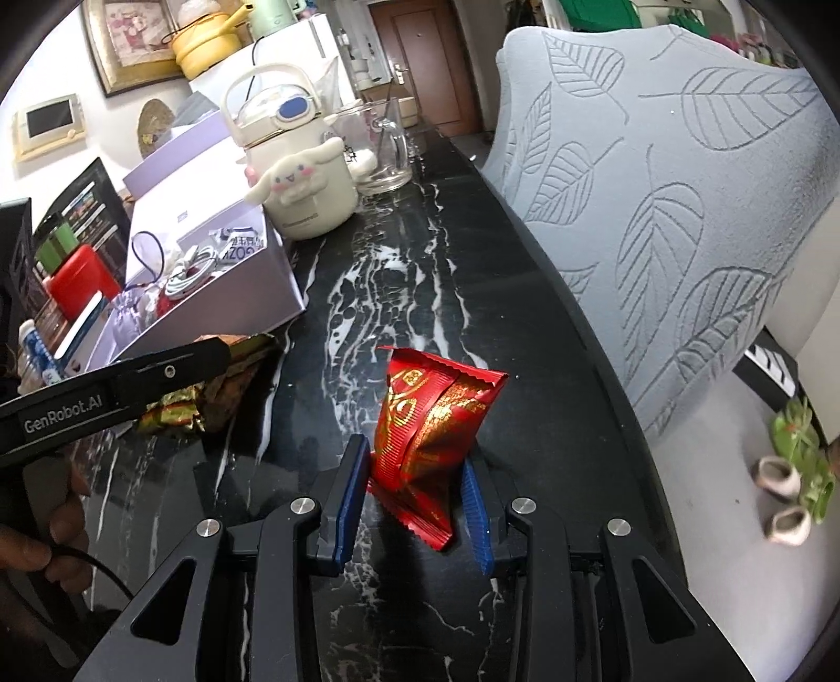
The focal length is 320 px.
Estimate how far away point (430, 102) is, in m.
2.819
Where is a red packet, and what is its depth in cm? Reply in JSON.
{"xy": [436, 406], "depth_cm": 9.7}
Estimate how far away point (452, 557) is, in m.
0.105
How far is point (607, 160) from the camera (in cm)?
21.9
